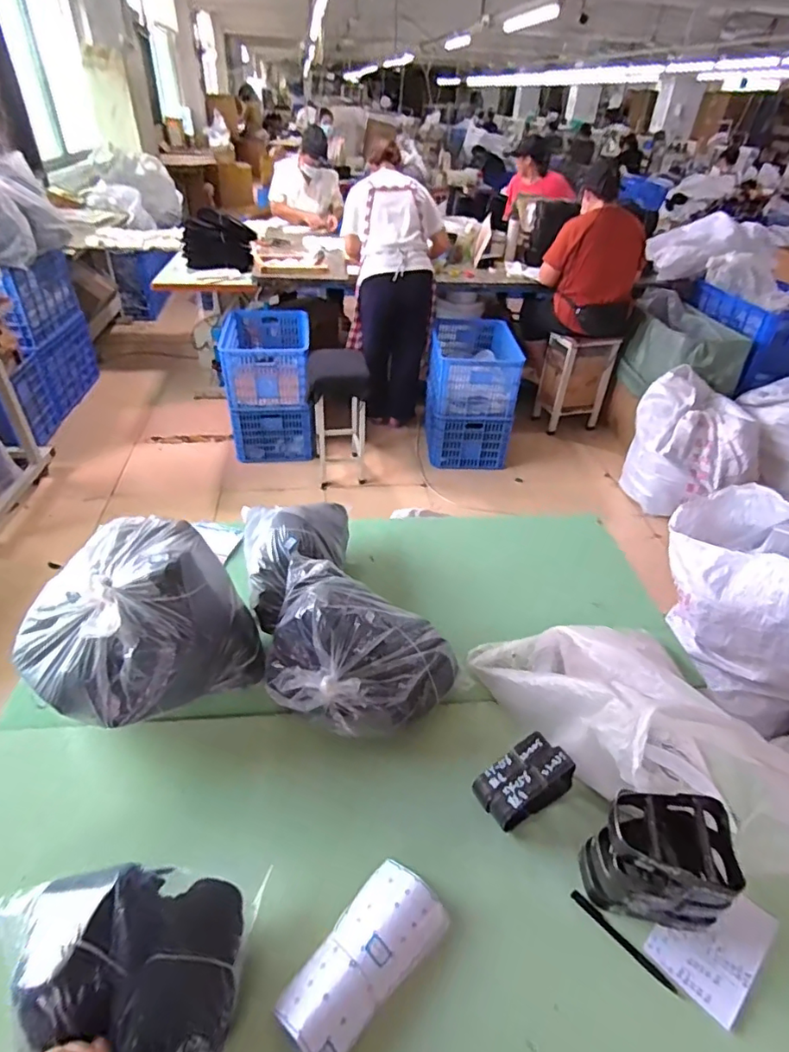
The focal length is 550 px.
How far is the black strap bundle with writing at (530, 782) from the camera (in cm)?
77.7
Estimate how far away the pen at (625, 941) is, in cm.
68.1
